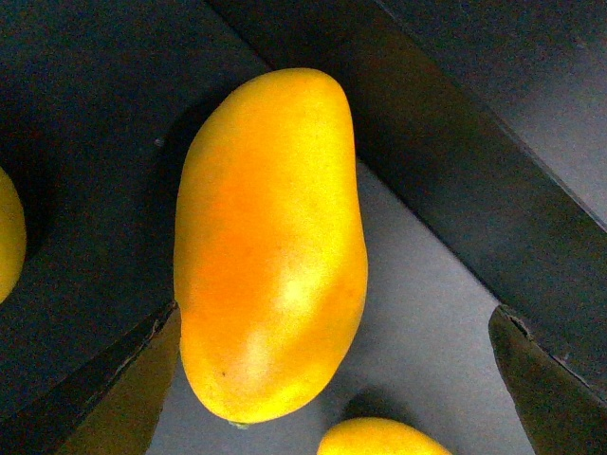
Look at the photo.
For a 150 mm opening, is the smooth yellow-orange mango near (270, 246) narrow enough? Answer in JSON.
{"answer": true}
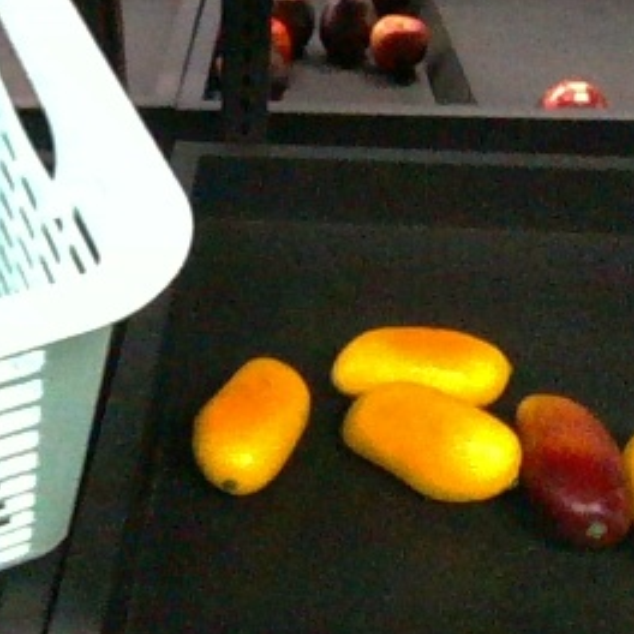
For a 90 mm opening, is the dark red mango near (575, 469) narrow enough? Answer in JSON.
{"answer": true}
